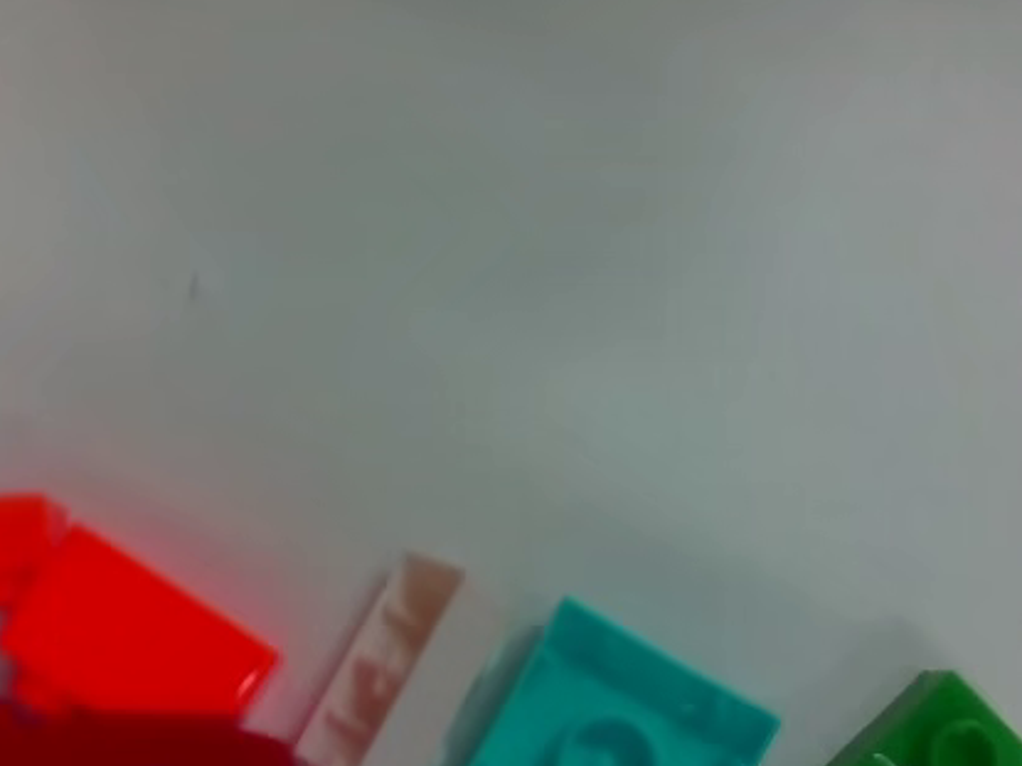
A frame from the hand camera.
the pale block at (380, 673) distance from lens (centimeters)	20
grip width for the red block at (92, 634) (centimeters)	2
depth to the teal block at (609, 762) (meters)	0.19
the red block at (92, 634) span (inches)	1
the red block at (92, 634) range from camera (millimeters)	189
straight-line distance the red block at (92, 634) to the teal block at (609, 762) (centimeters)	7
